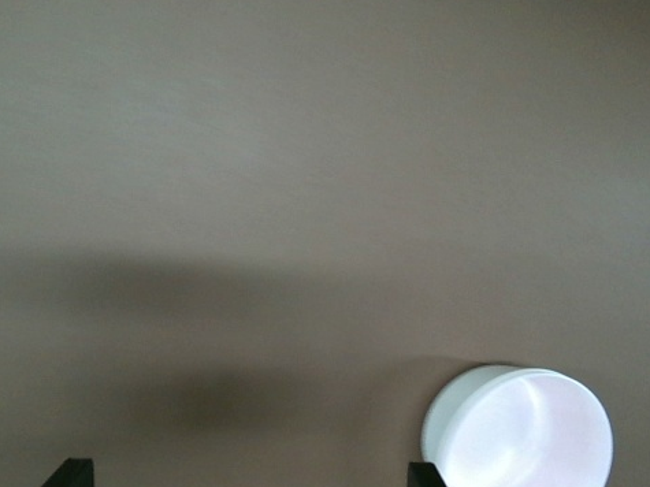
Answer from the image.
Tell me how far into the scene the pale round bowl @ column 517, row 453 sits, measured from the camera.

15 inches.

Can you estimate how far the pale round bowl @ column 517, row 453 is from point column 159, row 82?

14 inches.

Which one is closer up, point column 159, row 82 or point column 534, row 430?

Point column 159, row 82.

